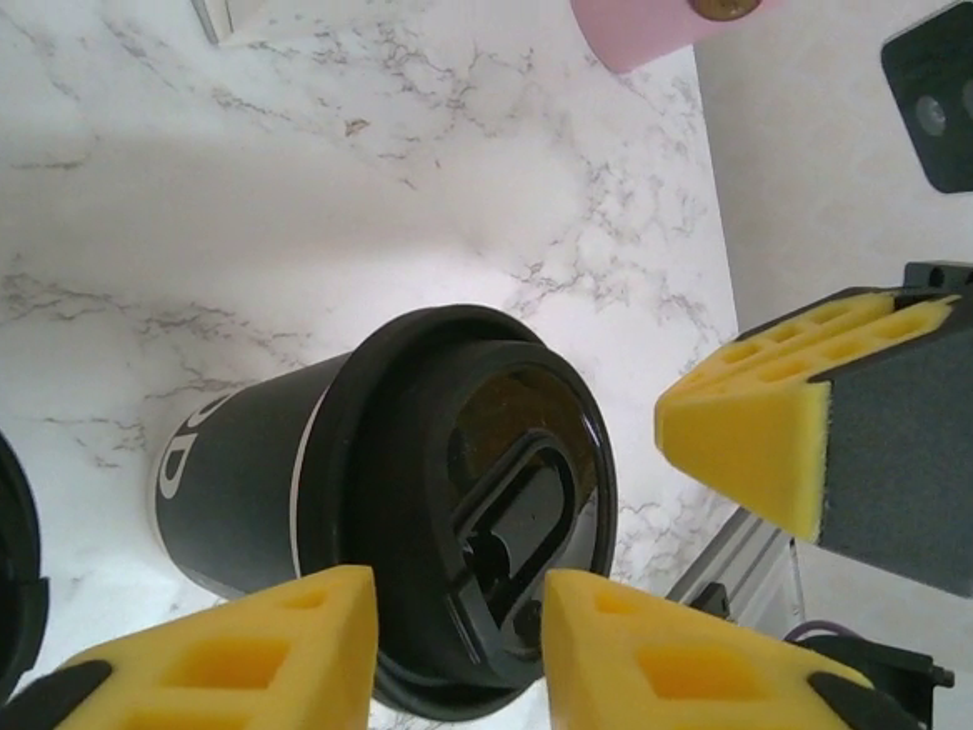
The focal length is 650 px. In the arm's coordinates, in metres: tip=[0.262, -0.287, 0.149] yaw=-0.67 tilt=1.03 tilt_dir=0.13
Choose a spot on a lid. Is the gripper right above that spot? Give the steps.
Lid: pixel (482, 487)
Going straight down, the gripper lands at: (275, 571)
Error right in the picture: about 0.021 m
Error up in the picture: about 0.018 m
Picture right, in the arm's axes = (cos(yaw), sin(yaw)) = (cos(-0.67), sin(-0.67)) = (0.784, -0.621)
Picture up, in the arm's axes = (-sin(yaw), cos(yaw)) = (0.621, 0.784)
Move = error right * picture right + error up * picture up = 0.021 * (0.784, -0.621) + 0.018 * (0.621, 0.784) = (0.028, 0.001) m
New position = tip + move = (0.262, -0.287) + (0.028, 0.001) = (0.290, -0.286) m
Length of the move = sqrt(0.028^2 + 0.001^2) = 0.028 m
Lined up (within 0.02 m)? 0.028 >= 0.02, so no
